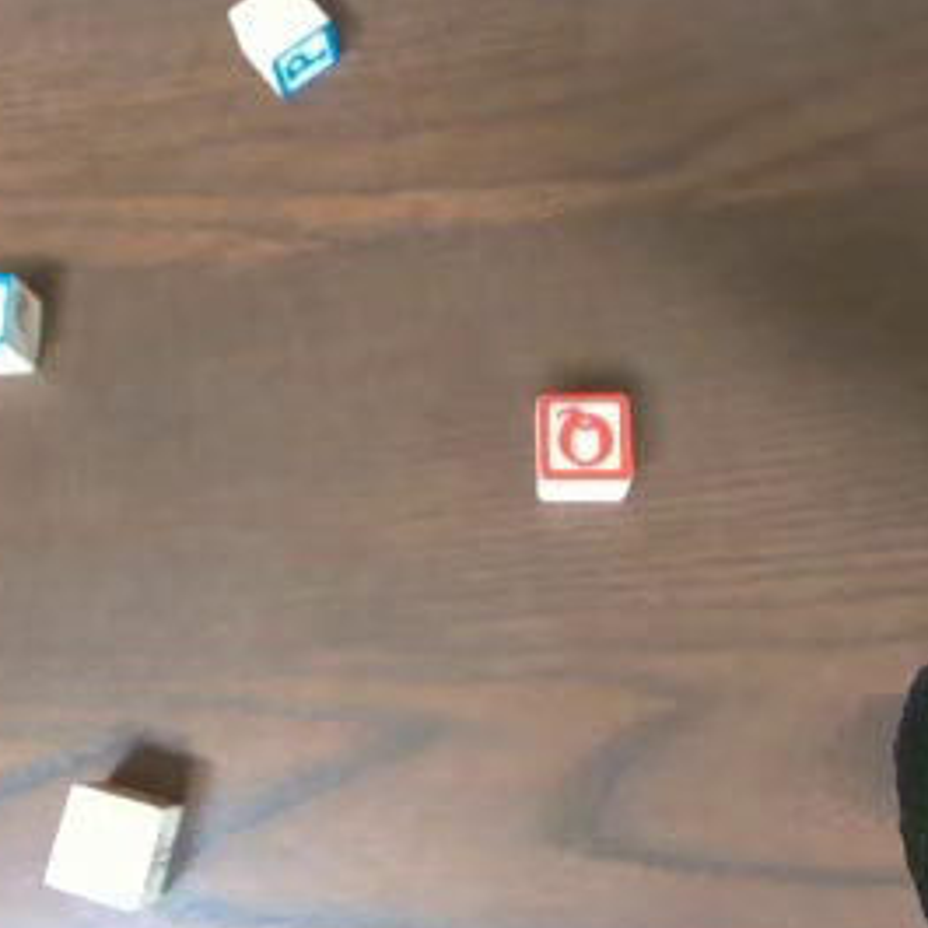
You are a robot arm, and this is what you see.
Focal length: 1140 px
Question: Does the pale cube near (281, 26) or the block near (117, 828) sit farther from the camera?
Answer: The pale cube is the farther one.

